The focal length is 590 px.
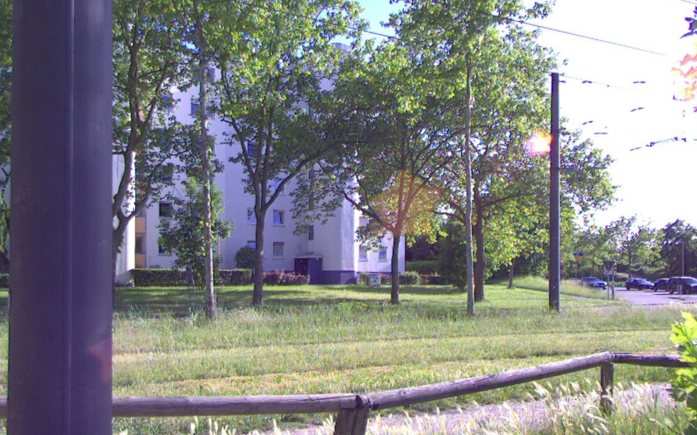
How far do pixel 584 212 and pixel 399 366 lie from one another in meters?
30.4

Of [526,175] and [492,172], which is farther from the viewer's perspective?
[492,172]

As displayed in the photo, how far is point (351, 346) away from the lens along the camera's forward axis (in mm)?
10011

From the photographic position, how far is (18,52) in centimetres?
175

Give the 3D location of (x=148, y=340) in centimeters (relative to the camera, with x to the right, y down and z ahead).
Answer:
(-375, 223, 1072)

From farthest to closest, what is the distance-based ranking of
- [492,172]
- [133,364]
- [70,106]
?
[492,172]
[133,364]
[70,106]

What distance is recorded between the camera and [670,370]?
16.0 feet

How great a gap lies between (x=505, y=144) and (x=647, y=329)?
55.3 feet

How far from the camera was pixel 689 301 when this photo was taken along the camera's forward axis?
4.65 metres

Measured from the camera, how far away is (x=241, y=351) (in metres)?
8.81

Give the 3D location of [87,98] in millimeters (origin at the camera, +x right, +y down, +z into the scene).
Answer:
(-837, -366, 1864)

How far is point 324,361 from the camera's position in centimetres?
873

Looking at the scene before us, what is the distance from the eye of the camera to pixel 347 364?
28.1 ft

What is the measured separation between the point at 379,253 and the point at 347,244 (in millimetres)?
9096

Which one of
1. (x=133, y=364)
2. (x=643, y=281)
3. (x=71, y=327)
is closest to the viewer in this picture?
(x=133, y=364)

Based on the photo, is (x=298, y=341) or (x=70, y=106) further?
(x=298, y=341)

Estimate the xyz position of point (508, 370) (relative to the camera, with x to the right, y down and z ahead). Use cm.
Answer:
(204, 190, 768)

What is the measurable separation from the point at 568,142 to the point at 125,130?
23439mm

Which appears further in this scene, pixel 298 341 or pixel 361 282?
pixel 361 282

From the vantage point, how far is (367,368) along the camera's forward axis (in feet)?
26.9

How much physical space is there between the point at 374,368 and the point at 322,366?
0.72 metres

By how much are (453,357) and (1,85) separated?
27.8 ft

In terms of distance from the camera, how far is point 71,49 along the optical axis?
182 cm
